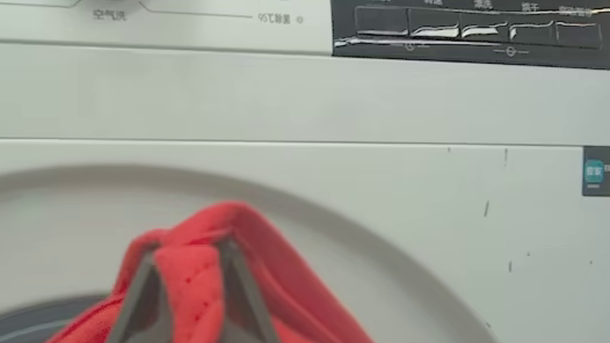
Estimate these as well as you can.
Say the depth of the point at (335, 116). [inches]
10.7 inches

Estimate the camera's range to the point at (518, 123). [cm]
30.4 centimeters

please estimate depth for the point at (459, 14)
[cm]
29.7 centimeters

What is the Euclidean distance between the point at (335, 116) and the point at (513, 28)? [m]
0.104 meters

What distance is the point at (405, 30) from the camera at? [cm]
28.6 centimeters

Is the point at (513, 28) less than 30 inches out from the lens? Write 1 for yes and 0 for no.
1

